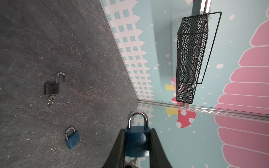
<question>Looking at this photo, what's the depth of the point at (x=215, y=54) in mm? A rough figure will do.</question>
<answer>480 mm</answer>
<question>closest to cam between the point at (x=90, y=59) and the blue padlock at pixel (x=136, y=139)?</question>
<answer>The blue padlock at pixel (x=136, y=139)</answer>
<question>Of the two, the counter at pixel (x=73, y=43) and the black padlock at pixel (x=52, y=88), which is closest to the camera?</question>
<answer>The black padlock</answer>
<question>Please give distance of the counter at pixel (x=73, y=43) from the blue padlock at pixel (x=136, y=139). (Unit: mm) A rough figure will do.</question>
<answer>356 mm</answer>
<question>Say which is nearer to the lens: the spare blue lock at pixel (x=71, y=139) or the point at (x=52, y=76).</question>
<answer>The point at (x=52, y=76)</answer>
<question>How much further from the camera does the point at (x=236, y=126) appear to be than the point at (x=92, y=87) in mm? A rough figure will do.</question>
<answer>255 mm</answer>
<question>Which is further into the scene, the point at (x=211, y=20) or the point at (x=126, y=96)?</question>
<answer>The point at (x=126, y=96)</answer>
